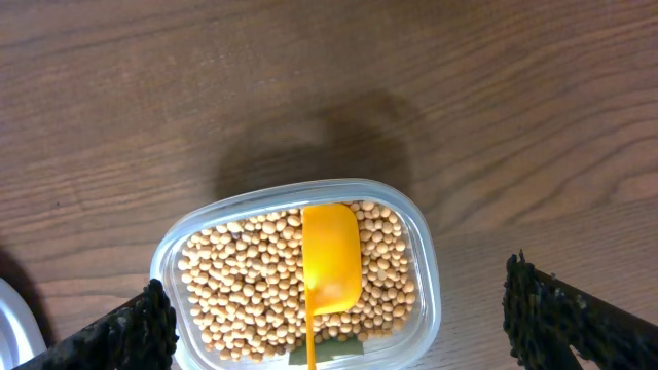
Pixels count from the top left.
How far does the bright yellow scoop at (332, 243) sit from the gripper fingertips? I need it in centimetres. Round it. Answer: About 10cm.
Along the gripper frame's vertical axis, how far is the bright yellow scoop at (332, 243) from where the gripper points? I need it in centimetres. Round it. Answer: 4cm down.
